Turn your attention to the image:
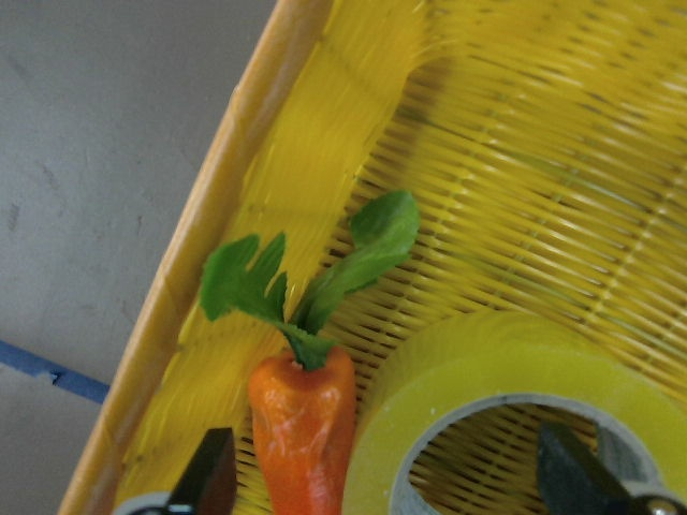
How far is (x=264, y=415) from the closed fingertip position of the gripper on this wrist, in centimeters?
4.0

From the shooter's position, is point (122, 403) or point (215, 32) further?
point (215, 32)

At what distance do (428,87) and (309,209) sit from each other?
0.200 feet

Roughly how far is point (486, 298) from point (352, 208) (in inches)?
2.41

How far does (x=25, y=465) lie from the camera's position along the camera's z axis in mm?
218

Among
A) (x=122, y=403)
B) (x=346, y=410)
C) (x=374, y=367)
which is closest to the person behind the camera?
(x=122, y=403)

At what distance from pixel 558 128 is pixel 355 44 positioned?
0.277ft

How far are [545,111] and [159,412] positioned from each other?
0.159 m

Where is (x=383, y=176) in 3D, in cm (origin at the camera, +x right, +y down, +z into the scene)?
(1.2, -2.8, 18.0)

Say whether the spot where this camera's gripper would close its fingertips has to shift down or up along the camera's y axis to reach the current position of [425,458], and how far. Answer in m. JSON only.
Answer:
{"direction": "down", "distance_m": 0.023}

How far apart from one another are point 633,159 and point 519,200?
0.042m

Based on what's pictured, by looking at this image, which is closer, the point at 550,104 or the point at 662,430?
the point at 662,430

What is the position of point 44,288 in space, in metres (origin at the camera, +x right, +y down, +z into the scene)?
(-0.124, 0.014, 0.201)

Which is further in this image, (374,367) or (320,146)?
(374,367)

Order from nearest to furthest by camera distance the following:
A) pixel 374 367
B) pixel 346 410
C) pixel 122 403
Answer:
pixel 122 403
pixel 346 410
pixel 374 367

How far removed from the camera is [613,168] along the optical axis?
17.7cm

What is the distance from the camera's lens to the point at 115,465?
0.139 metres

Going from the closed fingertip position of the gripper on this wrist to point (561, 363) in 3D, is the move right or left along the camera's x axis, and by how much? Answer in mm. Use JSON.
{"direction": "right", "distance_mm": 50}

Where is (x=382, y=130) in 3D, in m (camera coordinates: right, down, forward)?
(0.012, -0.044, 0.175)

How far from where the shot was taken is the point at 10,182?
193mm

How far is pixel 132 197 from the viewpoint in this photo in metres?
0.193

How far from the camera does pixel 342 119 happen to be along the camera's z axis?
0.149 m

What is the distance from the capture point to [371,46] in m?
0.139

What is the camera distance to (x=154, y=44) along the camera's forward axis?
0.182m

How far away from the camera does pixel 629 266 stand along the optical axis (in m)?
0.182

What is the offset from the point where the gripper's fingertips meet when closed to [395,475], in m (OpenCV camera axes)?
(0.003, 0.007, -0.009)

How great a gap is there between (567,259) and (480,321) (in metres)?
0.041
